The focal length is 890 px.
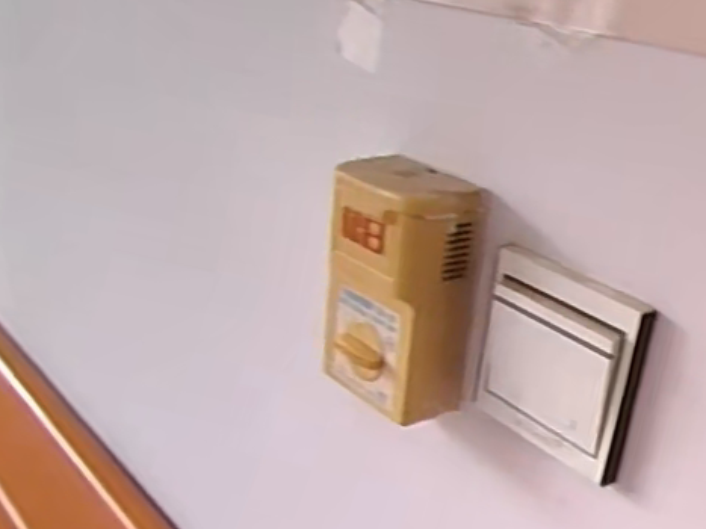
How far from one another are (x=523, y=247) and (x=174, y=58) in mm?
1118

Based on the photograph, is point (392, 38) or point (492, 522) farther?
point (492, 522)

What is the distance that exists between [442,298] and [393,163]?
7.7 cm

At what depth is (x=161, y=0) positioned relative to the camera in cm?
144.6

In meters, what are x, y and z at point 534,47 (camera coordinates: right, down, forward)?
(0.083, -0.099, 0.403)

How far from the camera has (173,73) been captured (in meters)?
1.46

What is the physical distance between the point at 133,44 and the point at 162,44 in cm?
4.3

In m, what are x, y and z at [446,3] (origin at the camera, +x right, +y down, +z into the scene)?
(0.046, -0.128, 0.436)

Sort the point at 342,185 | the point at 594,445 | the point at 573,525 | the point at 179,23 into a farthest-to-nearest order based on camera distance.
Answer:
the point at 179,23
the point at 573,525
the point at 342,185
the point at 594,445

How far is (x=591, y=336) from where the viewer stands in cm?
38.4

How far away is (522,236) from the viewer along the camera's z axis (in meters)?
0.43

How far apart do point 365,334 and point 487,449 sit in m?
0.45

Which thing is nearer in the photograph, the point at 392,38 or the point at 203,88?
the point at 392,38

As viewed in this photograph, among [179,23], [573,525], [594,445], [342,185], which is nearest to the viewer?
[594,445]

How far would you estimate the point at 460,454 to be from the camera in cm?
88.2

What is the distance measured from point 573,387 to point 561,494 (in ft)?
1.66

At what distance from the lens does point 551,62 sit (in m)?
0.40

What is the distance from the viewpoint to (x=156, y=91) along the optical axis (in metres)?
1.43

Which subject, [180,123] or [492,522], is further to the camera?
[180,123]

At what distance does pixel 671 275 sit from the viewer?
370mm

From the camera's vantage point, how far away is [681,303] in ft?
1.20

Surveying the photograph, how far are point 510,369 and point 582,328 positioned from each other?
0.167ft

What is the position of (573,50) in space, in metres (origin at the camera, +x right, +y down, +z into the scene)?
(0.097, -0.094, 0.387)
